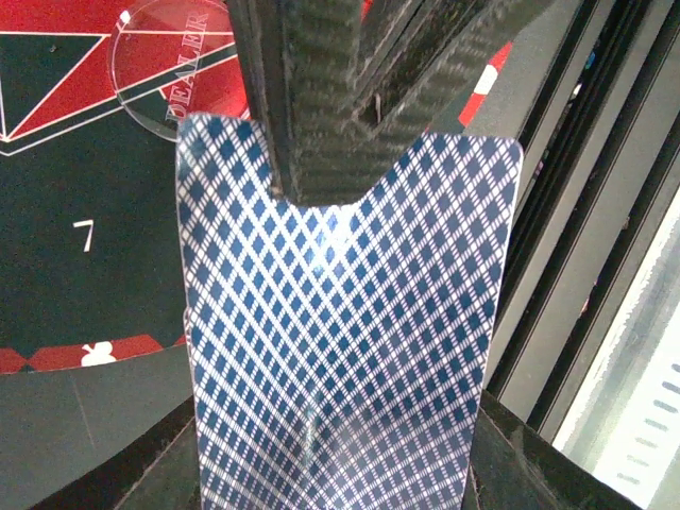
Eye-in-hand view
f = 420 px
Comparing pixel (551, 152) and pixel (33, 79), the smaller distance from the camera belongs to pixel (33, 79).
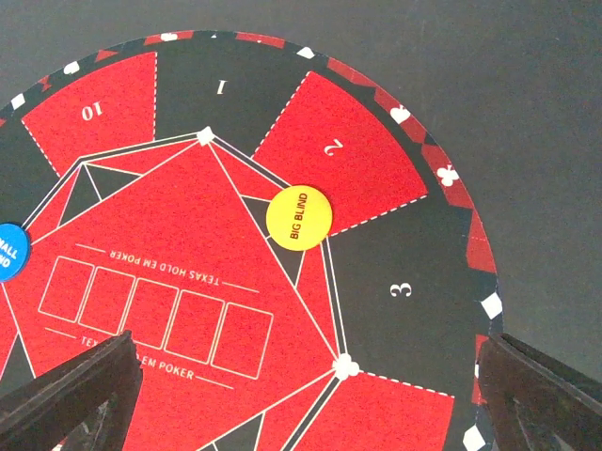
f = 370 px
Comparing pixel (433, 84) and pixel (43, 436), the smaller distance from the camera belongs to pixel (43, 436).
